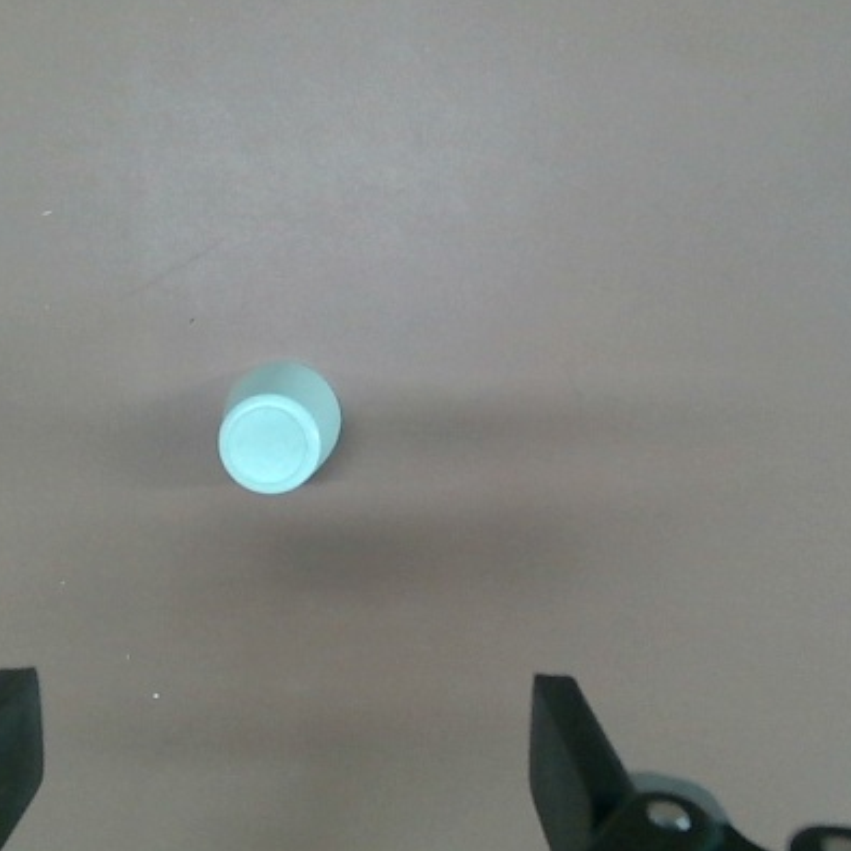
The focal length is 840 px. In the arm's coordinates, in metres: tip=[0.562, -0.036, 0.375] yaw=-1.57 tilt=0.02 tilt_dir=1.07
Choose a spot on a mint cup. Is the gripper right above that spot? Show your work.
Mint cup: pixel (281, 427)
Where the gripper would land: (336, 427)
Offset right in the image ≈ -0.028 m
Offset up in the image ≈ 0.008 m
Image right, in the arm's axes = (cos(yaw), sin(yaw)) = (cos(-1.57), sin(-1.57)) = (0.001, -1.000)
Image up, in the arm's axes = (-sin(yaw), cos(yaw)) = (1.000, 0.001)
Move = offset right × image right + offset up × image up = -0.028 × (0.001, -1.000) + 0.008 × (1.000, 0.001) = (0.008, 0.028) m
New position = tip + move = (0.562, -0.036) + (0.008, 0.028) = (0.570, -0.008) m
Length of the move = √(0.008² + 0.028²) = 0.029 m
Lined up (within 0.02 m)? 0.029 ≥ 0.02, so no
